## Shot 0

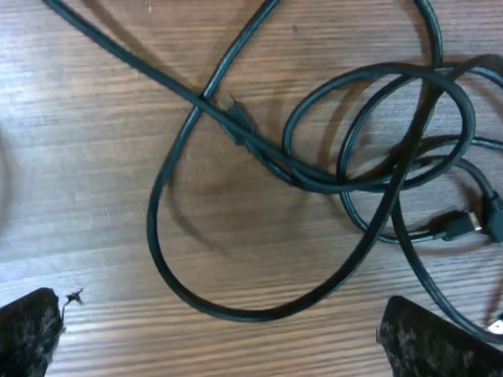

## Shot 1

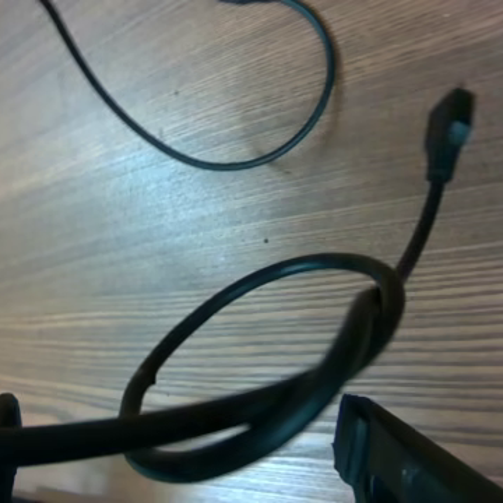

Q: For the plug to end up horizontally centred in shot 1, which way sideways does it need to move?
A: left
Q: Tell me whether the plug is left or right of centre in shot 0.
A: right
